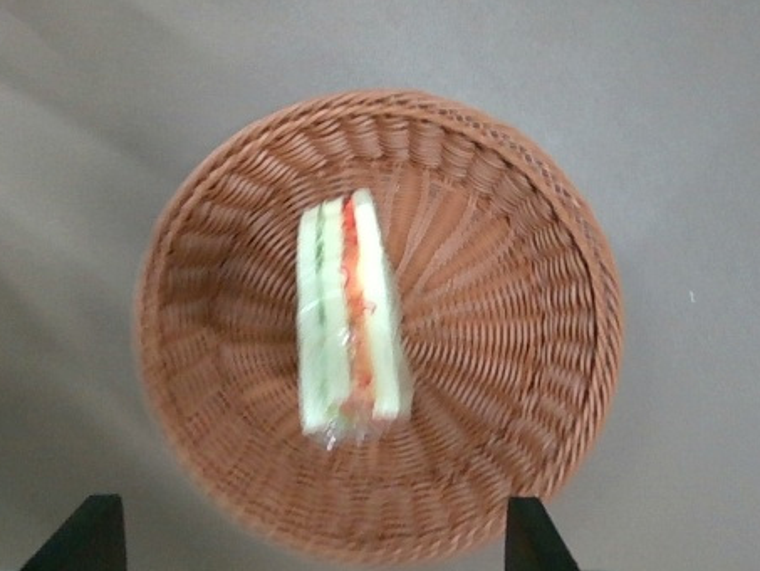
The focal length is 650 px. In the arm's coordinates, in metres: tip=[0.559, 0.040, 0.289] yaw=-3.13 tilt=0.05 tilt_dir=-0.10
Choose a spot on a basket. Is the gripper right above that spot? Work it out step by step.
Basket: at (551, 388)
Spot straight below the gripper: (361, 341)
Offset right in the picture ~ 0.116 m
Offset up in the picture ~ -0.047 m
Picture right, in the arm's axes = (cos(yaw), sin(yaw)) = (cos(-3.13), sin(-3.13)) = (-1.000, -0.012)
Picture up, in the arm's axes = (-sin(yaw), cos(yaw)) = (0.012, -1.000)
Move = offset right * picture right + offset up * picture up = 0.116 * (-1.000, -0.012) + (-0.047) * (0.012, -1.000) = (-0.117, 0.046) m
Target = tip + move = (0.559, 0.040) + (-0.117, 0.046) = (0.442, 0.086) m
Distance to move = sqrt((-0.117)**2 + 0.046**2) = 0.126 m
Lined up (within 0.02 m)? 0.126 >= 0.02, so no
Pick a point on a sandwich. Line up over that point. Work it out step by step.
Sandwich: at (353, 316)
Spot straight below the gripper: (361, 341)
Offset right in the picture ~ -0.005 m
Offset up in the picture ~ 0.011 m
Picture right, in the arm's axes = (cos(yaw), sin(yaw)) = (cos(-3.13), sin(-3.13)) = (-1.000, -0.012)
Picture up, in the arm's axes = (-sin(yaw), cos(yaw)) = (0.012, -1.000)
Move = offset right * picture right + offset up * picture up = -0.005 * (-1.000, -0.012) + 0.011 * (0.012, -1.000) = (0.005, -0.011) m
Target = tip + move = (0.559, 0.040) + (0.005, -0.011) = (0.564, 0.029) m
Distance to move = sqrt(0.005**2 + (-0.011)**2) = 0.012 m
Lined up before the move (within 0.02 m)? 0.012 < 0.02, so yes
